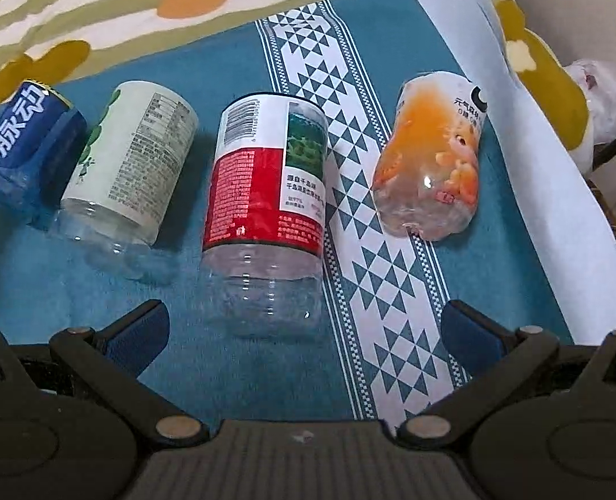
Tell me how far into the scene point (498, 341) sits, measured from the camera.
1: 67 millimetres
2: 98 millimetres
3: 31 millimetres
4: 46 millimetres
2
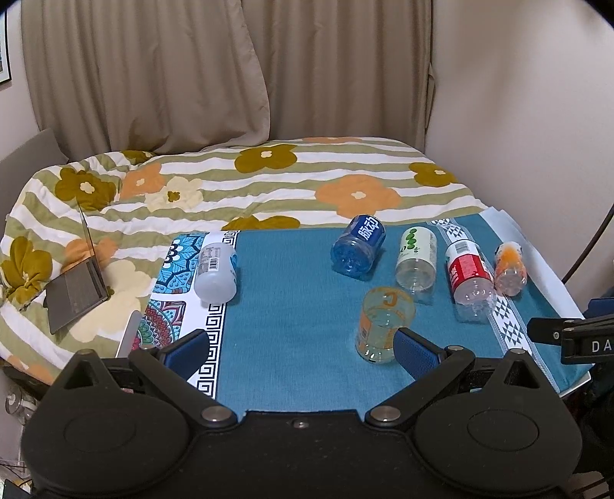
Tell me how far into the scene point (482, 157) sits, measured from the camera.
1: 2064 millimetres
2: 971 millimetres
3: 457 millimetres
2
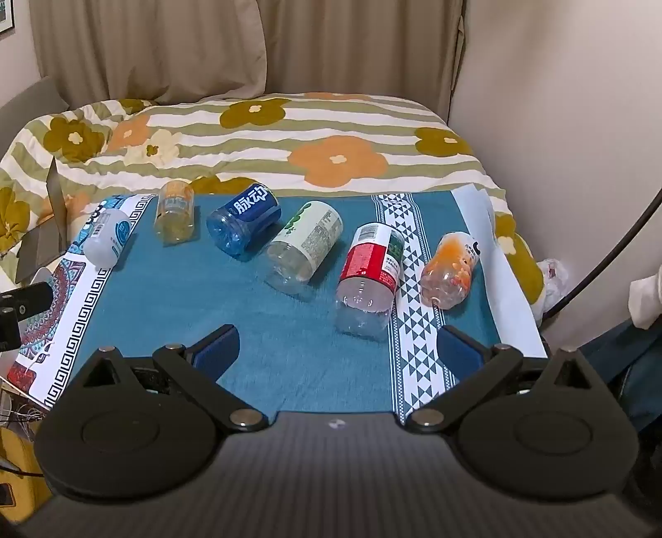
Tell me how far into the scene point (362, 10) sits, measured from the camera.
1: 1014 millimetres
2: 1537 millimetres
1
